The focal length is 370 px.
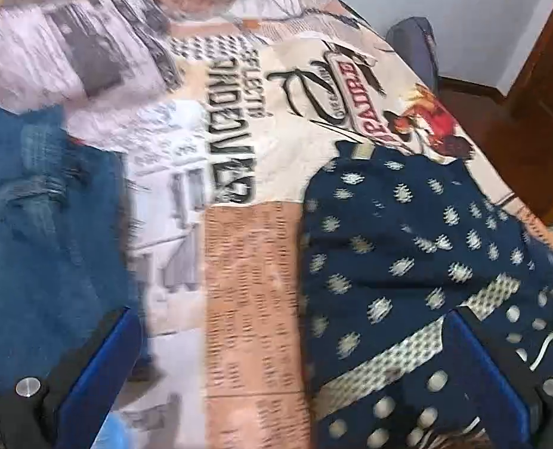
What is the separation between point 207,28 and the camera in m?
0.51

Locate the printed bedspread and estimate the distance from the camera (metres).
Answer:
[243, 300], 0.251 metres

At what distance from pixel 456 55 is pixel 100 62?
185.8cm

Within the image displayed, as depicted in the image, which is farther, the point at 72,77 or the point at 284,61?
the point at 284,61

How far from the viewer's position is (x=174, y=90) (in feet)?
1.45

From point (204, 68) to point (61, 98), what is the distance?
199 millimetres

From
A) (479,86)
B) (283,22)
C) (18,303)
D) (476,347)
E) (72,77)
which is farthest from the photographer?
(479,86)

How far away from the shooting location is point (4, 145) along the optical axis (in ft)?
0.69

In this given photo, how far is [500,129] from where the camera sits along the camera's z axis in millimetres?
1679

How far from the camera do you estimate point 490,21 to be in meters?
1.48

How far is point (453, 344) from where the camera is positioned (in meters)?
0.10

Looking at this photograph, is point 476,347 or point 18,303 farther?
point 18,303

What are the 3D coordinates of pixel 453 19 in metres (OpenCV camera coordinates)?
(0.868, -1.009, 1.444)

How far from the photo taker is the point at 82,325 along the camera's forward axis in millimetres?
172

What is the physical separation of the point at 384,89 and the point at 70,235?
48.5 cm

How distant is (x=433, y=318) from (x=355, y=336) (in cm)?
4.4

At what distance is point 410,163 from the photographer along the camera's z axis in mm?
240

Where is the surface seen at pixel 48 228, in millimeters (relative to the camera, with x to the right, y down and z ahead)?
(-144, 4, 199)
